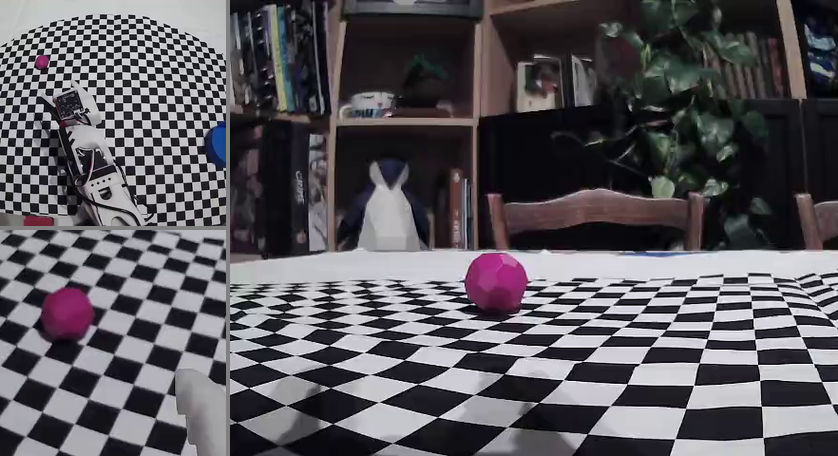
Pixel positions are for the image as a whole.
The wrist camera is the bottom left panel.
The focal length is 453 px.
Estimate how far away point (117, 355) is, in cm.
28.4
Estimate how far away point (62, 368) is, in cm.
27.1
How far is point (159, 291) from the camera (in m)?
0.34
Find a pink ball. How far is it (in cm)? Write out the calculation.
Position in the image: (67, 313)
Opposite edges: (66, 287), (68, 341)
Size in pixels = √((68 − 66)² + (341 − 287)²) = 54 px
Physical size ≈ 3.4 cm
Distance = focal length × physical size / size in pixels = 453 × 3.4 / 54 = 28.5 cm
